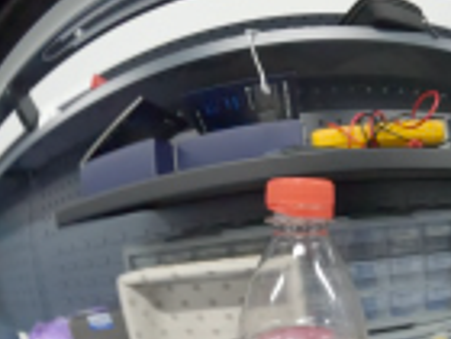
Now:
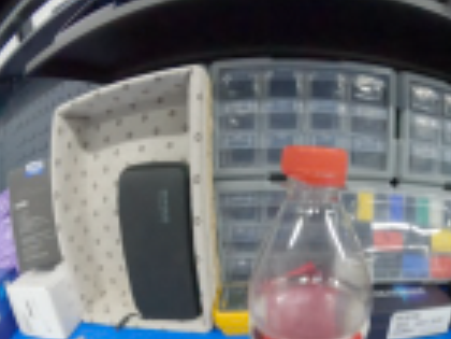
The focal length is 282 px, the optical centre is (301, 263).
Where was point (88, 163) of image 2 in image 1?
[167, 322]
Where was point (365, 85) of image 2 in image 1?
[435, 234]
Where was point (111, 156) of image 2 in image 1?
[194, 320]
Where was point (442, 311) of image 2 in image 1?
out of view
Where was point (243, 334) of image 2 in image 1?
out of view
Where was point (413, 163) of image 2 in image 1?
out of view
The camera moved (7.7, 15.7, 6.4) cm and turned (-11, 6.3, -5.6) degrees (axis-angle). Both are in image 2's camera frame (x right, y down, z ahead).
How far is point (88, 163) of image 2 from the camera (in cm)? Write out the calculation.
Same point in image 1: (167, 322)
Lens distortion: too large to triangulate
Depth: about 33.5 cm
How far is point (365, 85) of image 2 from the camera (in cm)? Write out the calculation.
Same point in image 1: (435, 234)
Lens distortion: too large to triangulate
Depth: about 34.6 cm
